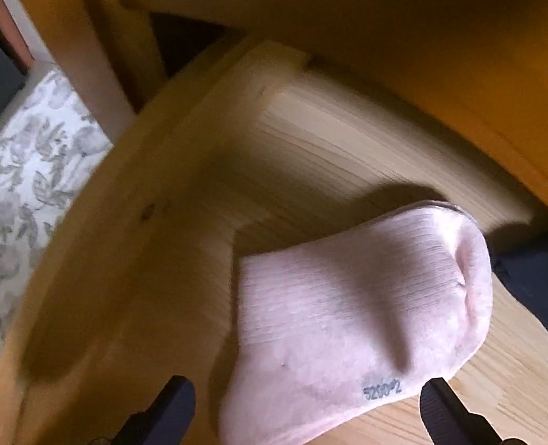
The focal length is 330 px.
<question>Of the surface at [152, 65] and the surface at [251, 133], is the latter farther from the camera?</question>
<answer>yes</answer>
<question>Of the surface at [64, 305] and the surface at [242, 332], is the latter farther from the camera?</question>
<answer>yes</answer>
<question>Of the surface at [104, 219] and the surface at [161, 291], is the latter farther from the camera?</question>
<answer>yes</answer>
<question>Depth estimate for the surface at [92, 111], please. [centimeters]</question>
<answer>roughly 13.2 centimetres</answer>
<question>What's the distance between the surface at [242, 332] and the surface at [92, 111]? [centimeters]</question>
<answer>roughly 12.5 centimetres</answer>
